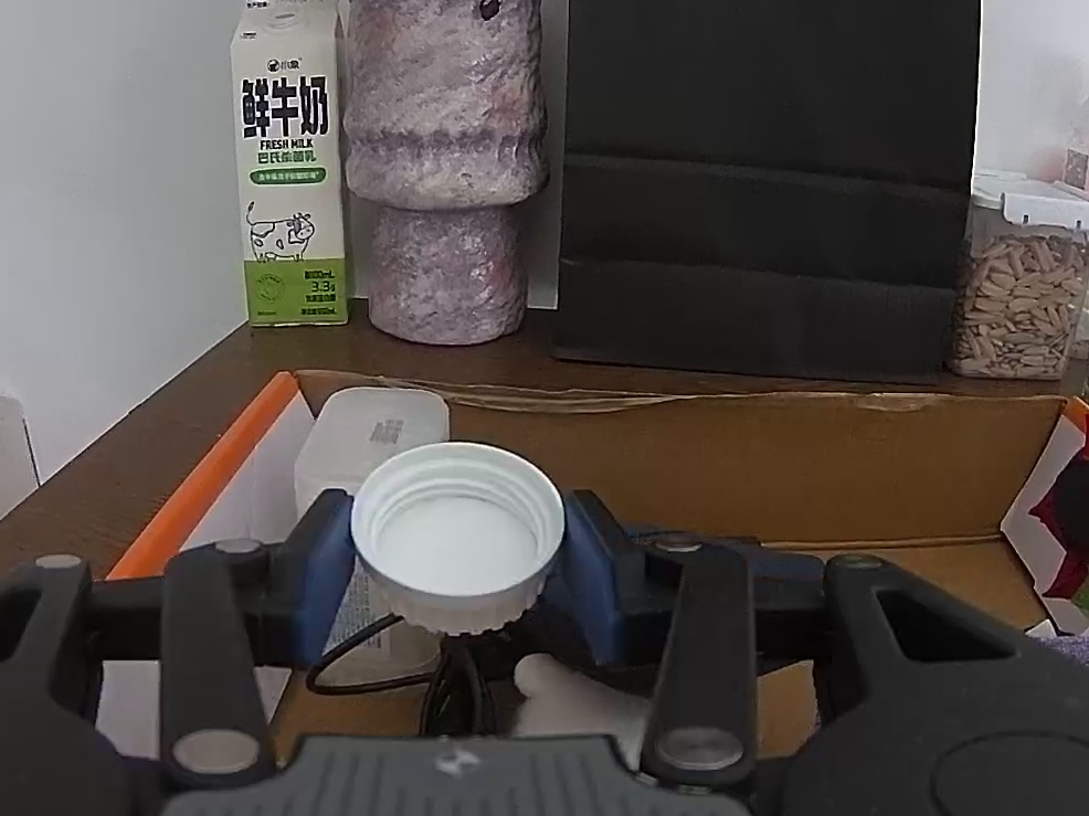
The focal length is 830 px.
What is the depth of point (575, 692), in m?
0.191
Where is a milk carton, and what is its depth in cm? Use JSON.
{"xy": [291, 166], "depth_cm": 54.8}
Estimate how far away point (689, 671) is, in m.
0.071
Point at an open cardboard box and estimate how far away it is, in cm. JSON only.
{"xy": [743, 440], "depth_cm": 30.4}
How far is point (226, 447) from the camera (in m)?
0.260
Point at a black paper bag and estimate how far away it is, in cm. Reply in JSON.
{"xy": [765, 97], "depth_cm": 45.6}
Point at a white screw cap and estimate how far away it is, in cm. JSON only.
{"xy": [460, 530], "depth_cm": 14.0}
